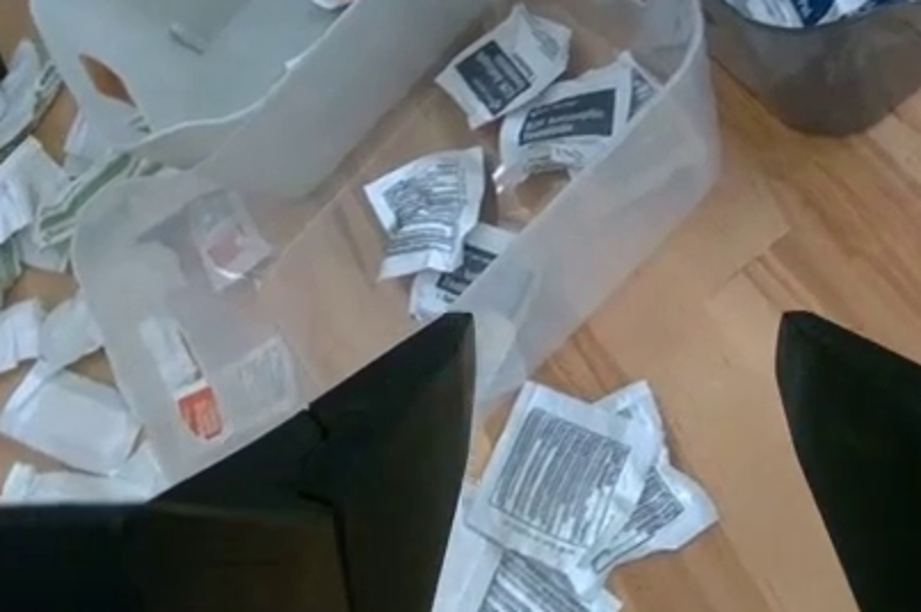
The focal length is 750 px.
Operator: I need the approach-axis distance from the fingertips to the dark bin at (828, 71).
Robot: 10.8 centimeters
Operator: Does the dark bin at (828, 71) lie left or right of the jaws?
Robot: right
